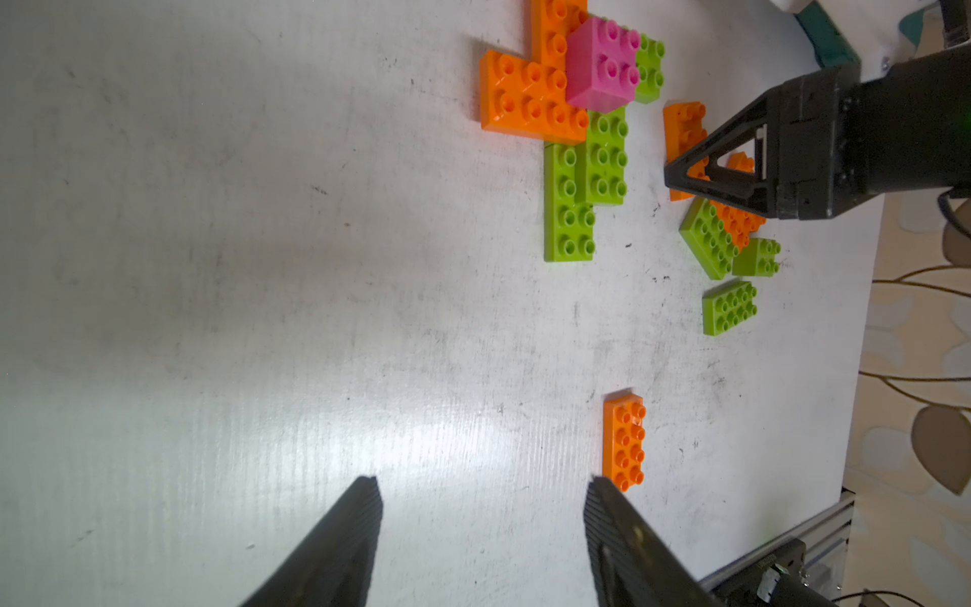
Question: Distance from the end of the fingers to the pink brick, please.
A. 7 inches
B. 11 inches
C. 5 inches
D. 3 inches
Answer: A.

